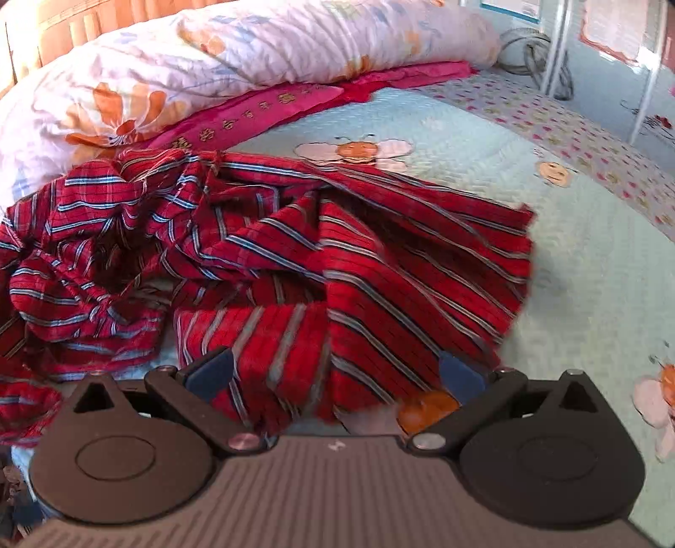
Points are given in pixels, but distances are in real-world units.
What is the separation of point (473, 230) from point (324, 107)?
42.8 centimetres

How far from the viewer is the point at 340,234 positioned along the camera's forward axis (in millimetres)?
230

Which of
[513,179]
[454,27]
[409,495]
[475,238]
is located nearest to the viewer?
[409,495]

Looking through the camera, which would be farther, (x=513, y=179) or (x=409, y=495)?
(x=513, y=179)

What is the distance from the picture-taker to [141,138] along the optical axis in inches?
15.05

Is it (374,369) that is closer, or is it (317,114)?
(374,369)

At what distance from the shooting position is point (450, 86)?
27.85 inches

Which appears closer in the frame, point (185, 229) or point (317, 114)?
point (185, 229)

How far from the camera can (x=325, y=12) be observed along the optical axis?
1.547 ft

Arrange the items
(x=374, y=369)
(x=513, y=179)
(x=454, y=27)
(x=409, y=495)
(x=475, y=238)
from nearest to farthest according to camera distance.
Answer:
(x=409, y=495) < (x=374, y=369) < (x=475, y=238) < (x=513, y=179) < (x=454, y=27)

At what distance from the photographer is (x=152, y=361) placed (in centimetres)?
22.9

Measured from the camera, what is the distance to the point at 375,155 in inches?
16.52

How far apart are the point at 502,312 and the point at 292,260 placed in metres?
0.18

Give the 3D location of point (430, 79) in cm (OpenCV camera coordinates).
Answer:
(25.1, -58.1, 73.7)

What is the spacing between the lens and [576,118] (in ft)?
2.25

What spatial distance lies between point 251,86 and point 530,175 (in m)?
0.50

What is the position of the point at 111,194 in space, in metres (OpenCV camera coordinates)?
(-0.221, -0.085, 0.232)

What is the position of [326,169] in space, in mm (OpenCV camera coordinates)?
(-15, -107, 283)

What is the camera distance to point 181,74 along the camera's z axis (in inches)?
14.52

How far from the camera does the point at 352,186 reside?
0.27m

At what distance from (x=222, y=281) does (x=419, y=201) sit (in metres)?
0.19

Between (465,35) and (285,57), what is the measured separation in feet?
2.37

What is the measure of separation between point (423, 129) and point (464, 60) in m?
0.68
